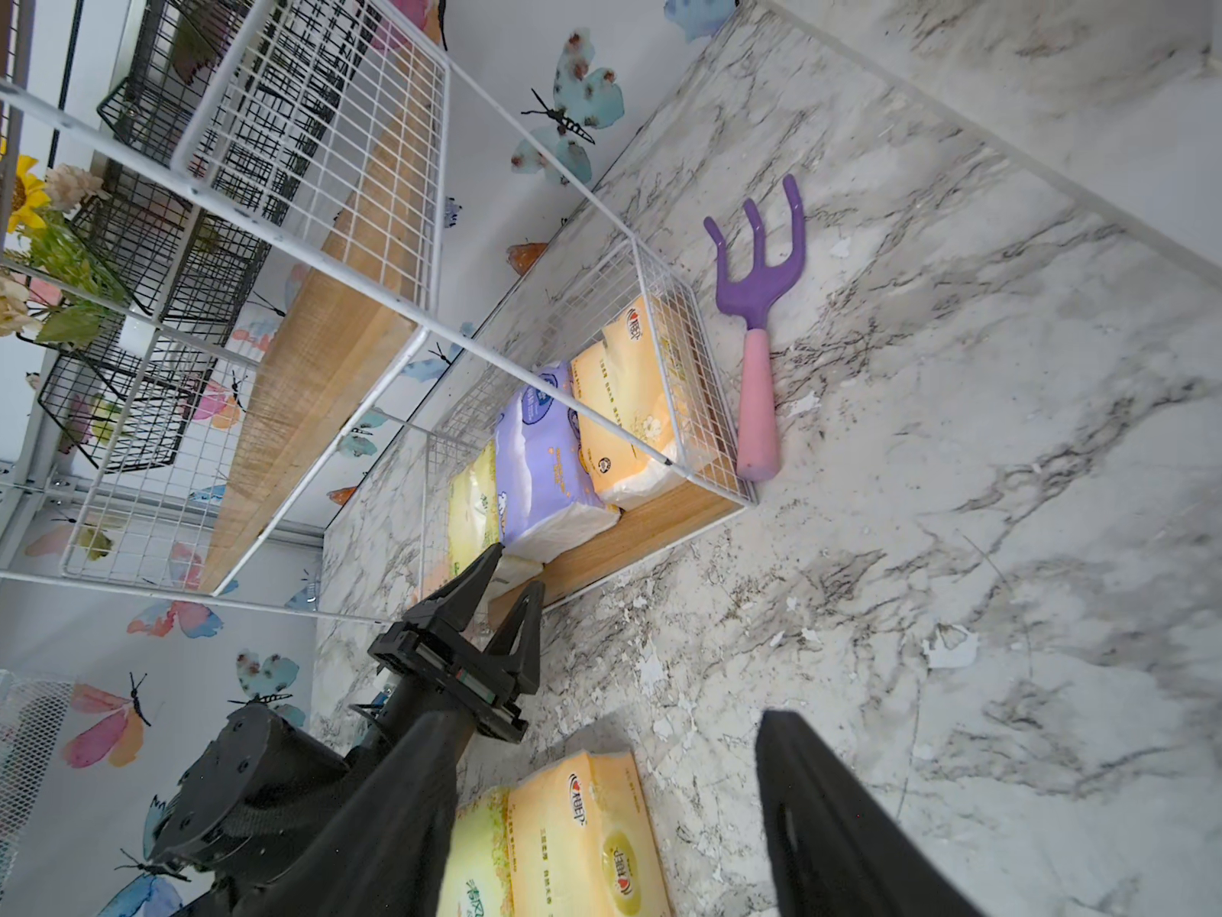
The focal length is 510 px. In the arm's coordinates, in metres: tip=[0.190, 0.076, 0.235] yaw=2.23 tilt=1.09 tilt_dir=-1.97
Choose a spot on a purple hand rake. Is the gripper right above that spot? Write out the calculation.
Purple hand rake: at (757, 262)
Where the gripper would land: (929, 723)
Error right in the picture ≈ -0.047 m
Error up in the picture ≈ 0.297 m
Picture right, in the arm's axes = (cos(yaw), sin(yaw)) = (cos(2.23), sin(2.23)) = (-0.612, 0.790)
Picture up, in the arm's axes = (-sin(yaw), cos(yaw)) = (-0.790, -0.612)
Move = error right × picture right + error up × picture up = -0.047 × (-0.612, 0.790) + 0.297 × (-0.790, -0.612) = (-0.206, -0.219) m
Goal = tip + move = (0.190, 0.076) + (-0.206, -0.219) = (-0.016, -0.143) m
Distance to move = √((-0.206)² + (-0.219)²) = 0.301 m
Lined up (within 0.02 m)? 0.301 ≥ 0.02, so no
